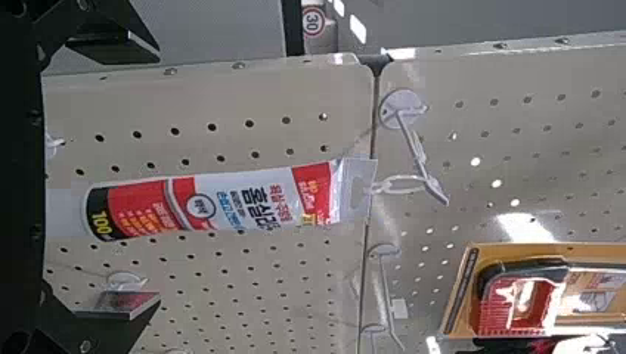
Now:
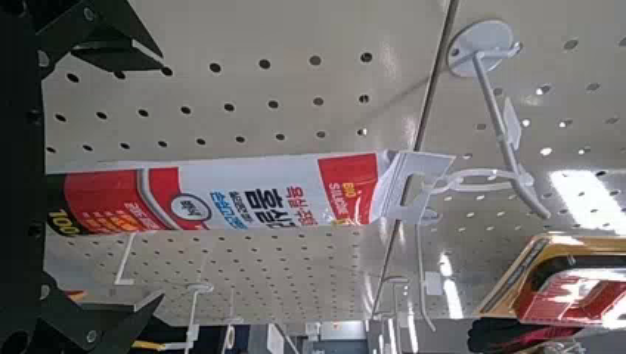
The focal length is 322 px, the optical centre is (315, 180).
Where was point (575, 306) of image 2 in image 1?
[520, 316]
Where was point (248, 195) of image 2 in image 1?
[244, 193]
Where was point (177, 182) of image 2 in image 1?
[194, 184]
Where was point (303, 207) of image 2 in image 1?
[281, 201]
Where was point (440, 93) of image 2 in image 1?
[380, 142]
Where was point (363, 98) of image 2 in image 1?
[324, 147]
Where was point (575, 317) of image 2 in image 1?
[523, 327]
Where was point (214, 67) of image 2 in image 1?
[211, 126]
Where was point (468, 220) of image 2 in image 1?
[423, 254]
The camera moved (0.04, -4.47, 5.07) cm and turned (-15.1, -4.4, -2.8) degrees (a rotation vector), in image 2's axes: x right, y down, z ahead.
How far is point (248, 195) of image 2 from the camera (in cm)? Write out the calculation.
In image 1: (244, 193)
Lens distortion: small
Corrected for the turn = (244, 193) rotated by (15.1, 4.4, 2.8) degrees = (270, 104)
Shift in y = 104 − 195 = -91 px
Pixels from centre = 104 − 180 = -76 px
Depth = (focal length × move down − pixels from centre × move ahead) / shift = (322 × (-4.47) − (-76) × 5.07) / (-91) = (-1439.34 − (-385.32)) / (-91) = -1054.02 / (-91) = 11.6 cm
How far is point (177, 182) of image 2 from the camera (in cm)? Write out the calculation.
In image 1: (194, 184)
Lens distortion: small
Corrected for the turn = (194, 184) rotated by (15.1, 4.4, 2.8) degrees = (220, 93)
Shift in y = 93 − 182 = -89 px
Pixels from centre = 93 − 180 = -87 px
Depth = (focal length × move down − pixels from centre × move ahead) / shift = (322 × (-4.47) − (-87) × 5.07) / (-89) = (-1439.34 − (-441.09)) / (-89) = -998.25 / (-89) = 11.2 cm
